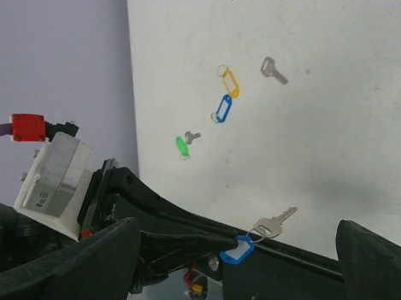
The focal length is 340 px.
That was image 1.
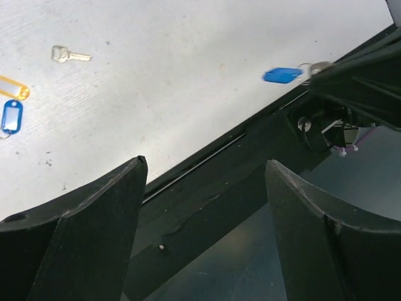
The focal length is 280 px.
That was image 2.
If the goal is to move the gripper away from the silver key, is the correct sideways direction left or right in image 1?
Left.
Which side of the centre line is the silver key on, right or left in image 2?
Left.
